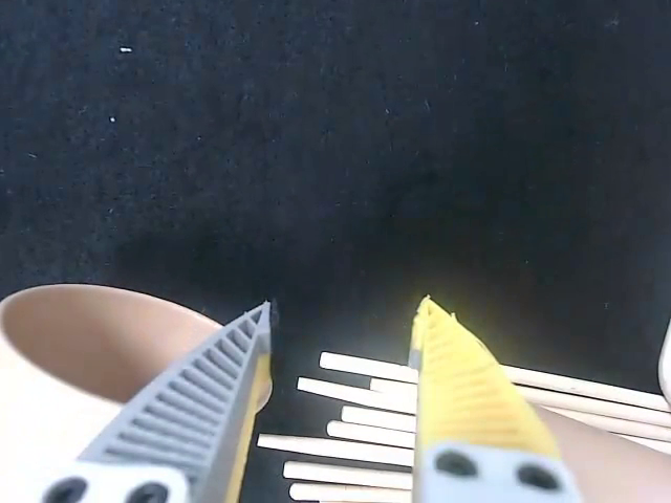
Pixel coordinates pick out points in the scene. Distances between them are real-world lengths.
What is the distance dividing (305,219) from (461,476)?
4.50 inches

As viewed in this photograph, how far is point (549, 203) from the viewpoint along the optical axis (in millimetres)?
181

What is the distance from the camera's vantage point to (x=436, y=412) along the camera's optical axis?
0.296ft

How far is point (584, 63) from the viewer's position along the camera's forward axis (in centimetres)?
18.0

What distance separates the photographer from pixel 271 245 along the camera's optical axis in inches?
6.90

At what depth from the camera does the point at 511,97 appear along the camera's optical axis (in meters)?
0.179

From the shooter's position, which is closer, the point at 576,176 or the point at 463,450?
the point at 463,450

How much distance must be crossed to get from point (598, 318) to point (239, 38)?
0.560ft

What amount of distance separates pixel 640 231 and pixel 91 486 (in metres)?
0.197

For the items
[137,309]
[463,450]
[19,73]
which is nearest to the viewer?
[463,450]

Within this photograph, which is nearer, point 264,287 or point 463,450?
point 463,450

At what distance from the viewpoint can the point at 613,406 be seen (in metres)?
0.182

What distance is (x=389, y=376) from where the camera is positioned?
0.173 metres

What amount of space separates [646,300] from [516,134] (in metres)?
0.082

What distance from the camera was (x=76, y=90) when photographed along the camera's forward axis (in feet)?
0.560

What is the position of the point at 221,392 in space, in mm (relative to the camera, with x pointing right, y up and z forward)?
(-20, -29, 96)

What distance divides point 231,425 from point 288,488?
4.02 inches

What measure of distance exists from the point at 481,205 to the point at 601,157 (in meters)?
0.049

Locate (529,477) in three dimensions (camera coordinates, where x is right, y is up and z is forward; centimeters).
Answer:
(3.3, -3.7, 7.6)

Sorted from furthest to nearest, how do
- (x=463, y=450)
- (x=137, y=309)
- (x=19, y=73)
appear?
(x=19, y=73), (x=137, y=309), (x=463, y=450)

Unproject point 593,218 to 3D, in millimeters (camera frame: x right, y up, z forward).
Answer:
(103, 10, 182)

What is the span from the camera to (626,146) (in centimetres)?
18.2

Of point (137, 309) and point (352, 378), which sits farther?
point (352, 378)
